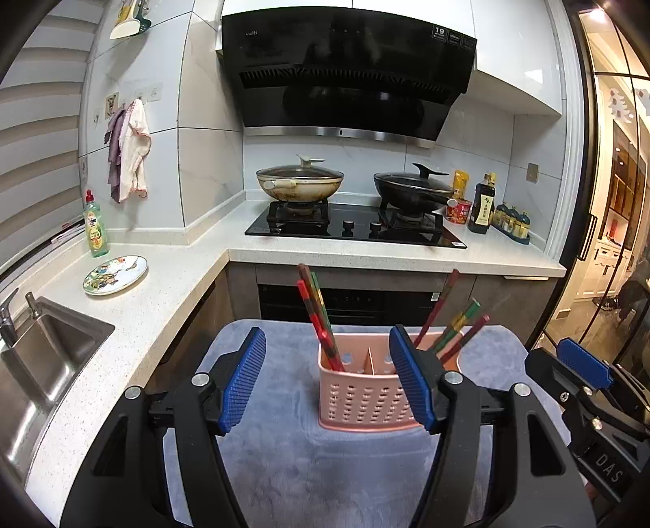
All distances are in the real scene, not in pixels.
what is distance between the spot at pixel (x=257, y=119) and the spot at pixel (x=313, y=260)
729mm

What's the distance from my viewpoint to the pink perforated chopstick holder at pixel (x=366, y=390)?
250mm

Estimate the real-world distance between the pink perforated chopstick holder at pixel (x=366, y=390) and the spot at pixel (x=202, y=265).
506mm

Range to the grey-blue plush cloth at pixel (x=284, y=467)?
243mm

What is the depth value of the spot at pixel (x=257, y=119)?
943mm

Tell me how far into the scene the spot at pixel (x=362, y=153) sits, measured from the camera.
1095mm

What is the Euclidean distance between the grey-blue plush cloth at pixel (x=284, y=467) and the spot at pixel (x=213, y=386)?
283mm

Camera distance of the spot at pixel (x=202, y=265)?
580mm

